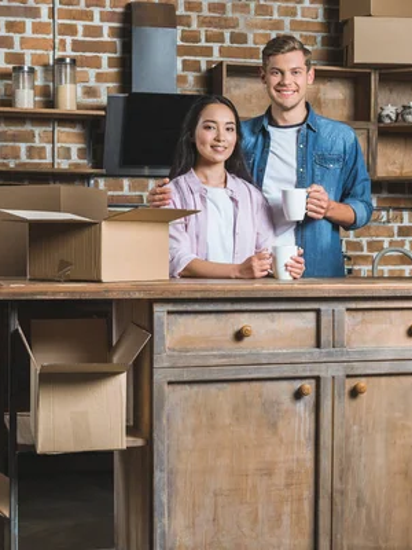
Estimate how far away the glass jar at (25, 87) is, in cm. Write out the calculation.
Opposite edges: (23, 65), (23, 108)
Physical size ≈ 20.1 cm
Size in pixels = 108 - 65 = 43 px
Focal length ≈ 1060 px
Depth = focal length · physical size / size in pixels = 1060 · 20.1 / 43 = 495.5 cm
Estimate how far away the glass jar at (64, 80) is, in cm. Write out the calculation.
Opposite edges: (65, 57), (66, 110)
Physical size ≈ 24.9 cm
Size in pixels = √((66 - 65)² + (110 - 57)²) = 53 px
Depth = focal length · physical size / size in pixels = 1060 · 24.9 / 53 = 498.0 cm
